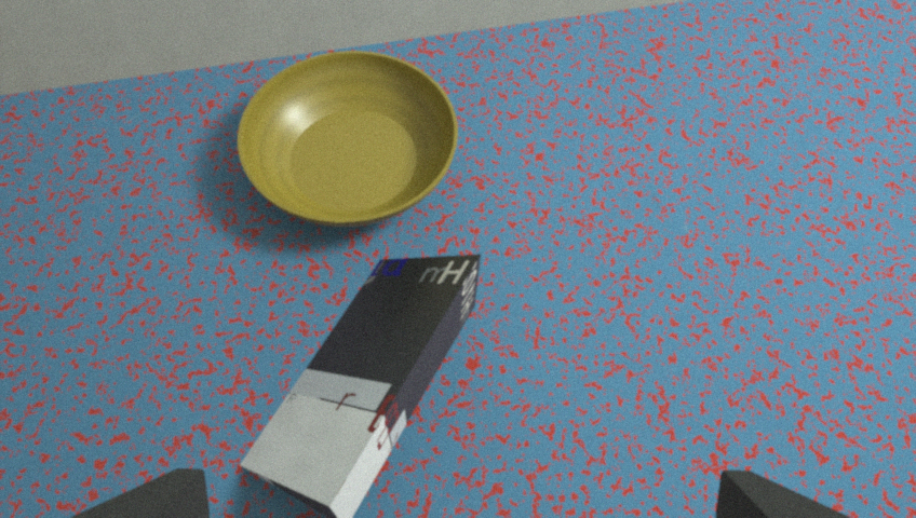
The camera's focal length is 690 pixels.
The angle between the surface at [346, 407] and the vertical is 46°.
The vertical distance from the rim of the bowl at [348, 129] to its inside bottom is 1.8 cm.
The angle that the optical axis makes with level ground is 61°.
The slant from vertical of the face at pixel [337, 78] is 41°.
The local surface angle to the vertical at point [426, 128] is 51°.
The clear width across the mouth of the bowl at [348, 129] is 8.4 cm.
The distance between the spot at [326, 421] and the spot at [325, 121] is 14.0 cm.
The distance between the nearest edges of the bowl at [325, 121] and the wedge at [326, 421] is 1.5 cm.
